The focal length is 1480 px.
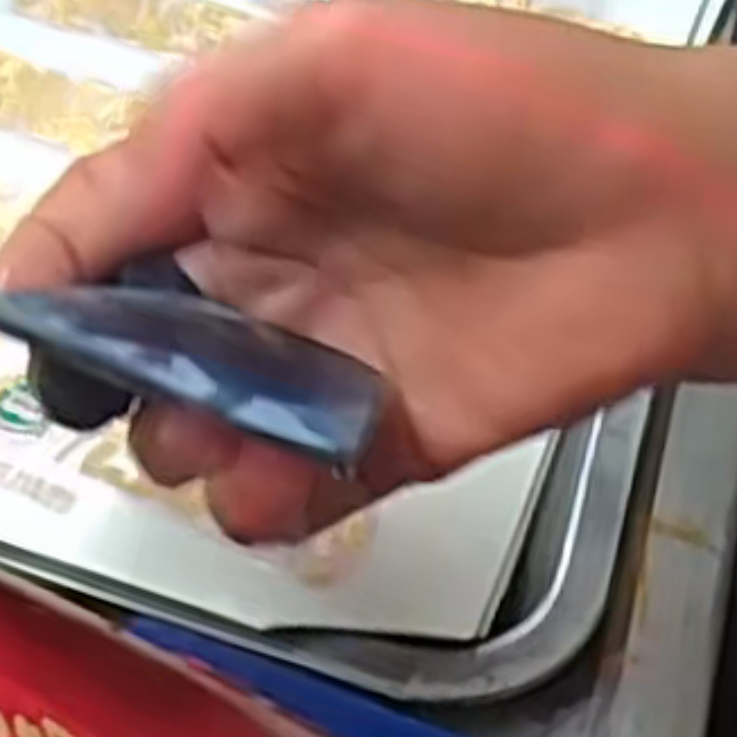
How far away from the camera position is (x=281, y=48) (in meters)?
0.234

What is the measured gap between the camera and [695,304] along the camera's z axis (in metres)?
0.251

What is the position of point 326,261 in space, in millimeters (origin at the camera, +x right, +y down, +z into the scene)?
(-8, -20, 282)

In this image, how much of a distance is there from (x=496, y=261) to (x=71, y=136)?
0.193 metres

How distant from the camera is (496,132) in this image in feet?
0.790

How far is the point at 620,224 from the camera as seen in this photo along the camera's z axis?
24.6cm

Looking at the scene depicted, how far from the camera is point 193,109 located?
0.782ft

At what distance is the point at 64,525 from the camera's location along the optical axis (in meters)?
0.318

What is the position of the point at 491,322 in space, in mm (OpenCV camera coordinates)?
(21, -8, 257)

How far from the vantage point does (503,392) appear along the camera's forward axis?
10.23 inches

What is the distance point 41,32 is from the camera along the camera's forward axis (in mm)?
432

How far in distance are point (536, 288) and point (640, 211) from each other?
0.021m

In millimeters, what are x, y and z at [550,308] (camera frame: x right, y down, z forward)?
(30, -10, 251)

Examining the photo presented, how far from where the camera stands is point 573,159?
0.795 ft
